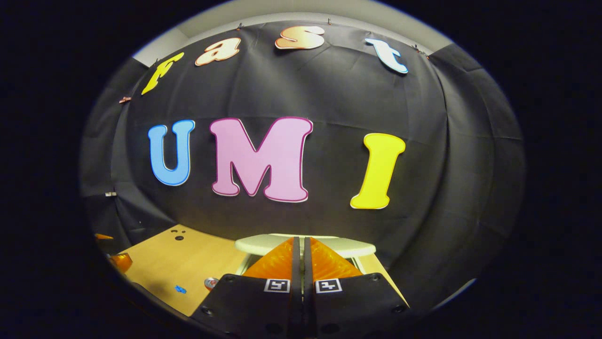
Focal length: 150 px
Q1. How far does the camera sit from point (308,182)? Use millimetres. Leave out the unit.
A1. 486

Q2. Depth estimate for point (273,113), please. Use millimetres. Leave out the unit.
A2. 433

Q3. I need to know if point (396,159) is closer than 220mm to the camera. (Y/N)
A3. N

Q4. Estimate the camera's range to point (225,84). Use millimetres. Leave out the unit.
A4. 402

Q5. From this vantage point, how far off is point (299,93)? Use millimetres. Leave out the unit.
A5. 415

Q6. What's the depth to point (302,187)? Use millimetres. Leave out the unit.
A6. 490

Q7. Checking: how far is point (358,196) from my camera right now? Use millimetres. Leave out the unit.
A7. 491

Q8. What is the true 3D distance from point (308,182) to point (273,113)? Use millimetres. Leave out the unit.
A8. 276

